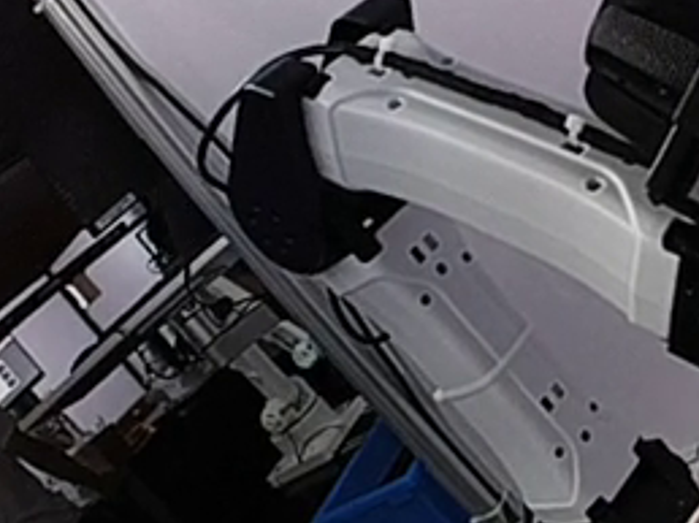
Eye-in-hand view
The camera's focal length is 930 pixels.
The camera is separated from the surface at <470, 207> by 37 cm.
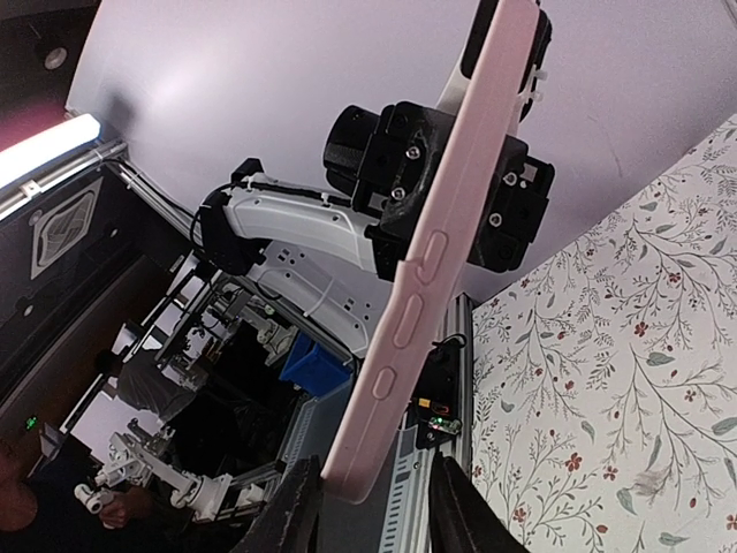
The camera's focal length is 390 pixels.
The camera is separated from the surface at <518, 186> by 19 cm.
